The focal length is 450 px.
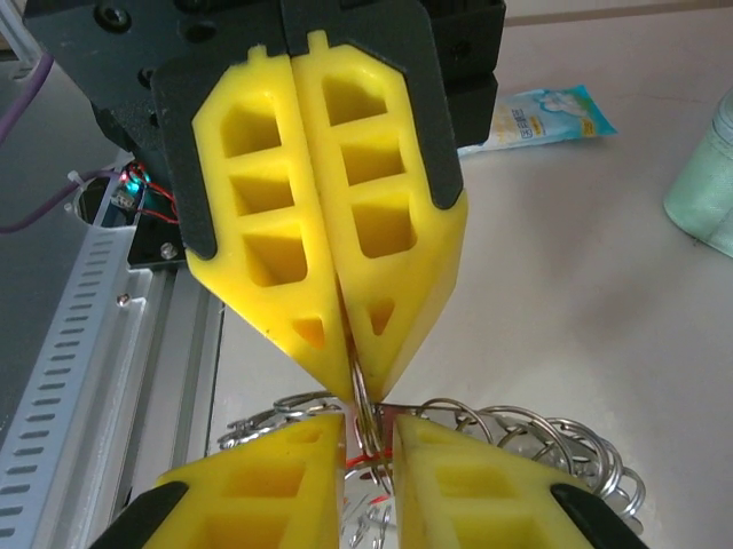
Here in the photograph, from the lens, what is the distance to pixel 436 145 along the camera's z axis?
7.9 cm

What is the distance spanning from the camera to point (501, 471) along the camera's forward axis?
0.228ft

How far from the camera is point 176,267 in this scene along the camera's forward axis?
1.189 ft

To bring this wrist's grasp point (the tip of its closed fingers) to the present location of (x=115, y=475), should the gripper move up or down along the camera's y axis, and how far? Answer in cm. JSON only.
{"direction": "down", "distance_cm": 8.7}

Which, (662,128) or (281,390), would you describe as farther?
(662,128)

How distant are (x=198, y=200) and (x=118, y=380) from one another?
276 millimetres

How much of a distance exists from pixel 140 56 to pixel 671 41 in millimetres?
665

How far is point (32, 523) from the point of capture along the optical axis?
9.96 inches

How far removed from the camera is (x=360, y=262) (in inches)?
3.08

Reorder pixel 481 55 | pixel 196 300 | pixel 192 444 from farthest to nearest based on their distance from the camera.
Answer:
pixel 196 300, pixel 192 444, pixel 481 55

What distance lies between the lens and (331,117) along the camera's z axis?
0.084 m

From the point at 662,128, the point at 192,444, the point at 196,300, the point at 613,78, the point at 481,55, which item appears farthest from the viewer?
the point at 613,78

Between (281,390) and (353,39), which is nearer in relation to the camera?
(353,39)

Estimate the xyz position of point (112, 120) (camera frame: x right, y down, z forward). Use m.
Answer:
(-0.177, -0.109, 0.315)

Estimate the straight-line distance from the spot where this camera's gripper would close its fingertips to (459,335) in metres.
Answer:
0.229

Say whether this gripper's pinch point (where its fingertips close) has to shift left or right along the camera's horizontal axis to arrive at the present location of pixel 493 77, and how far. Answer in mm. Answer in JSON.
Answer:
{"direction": "right", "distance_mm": 34}

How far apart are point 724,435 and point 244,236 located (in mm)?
314

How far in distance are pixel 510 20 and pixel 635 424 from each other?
1.860 ft

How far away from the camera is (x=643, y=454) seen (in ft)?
0.848

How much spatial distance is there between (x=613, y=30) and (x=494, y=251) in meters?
0.426

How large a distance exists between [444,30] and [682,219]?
13.25 inches

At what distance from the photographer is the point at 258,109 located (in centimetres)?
8.5

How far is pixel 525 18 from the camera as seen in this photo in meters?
0.617

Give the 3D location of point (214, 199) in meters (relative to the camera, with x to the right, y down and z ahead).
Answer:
(-0.027, -0.013, 0.081)

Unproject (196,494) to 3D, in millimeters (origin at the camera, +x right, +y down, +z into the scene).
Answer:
(-23, 30, 61)

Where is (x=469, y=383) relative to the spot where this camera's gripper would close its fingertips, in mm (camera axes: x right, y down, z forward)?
(66, 37, 197)
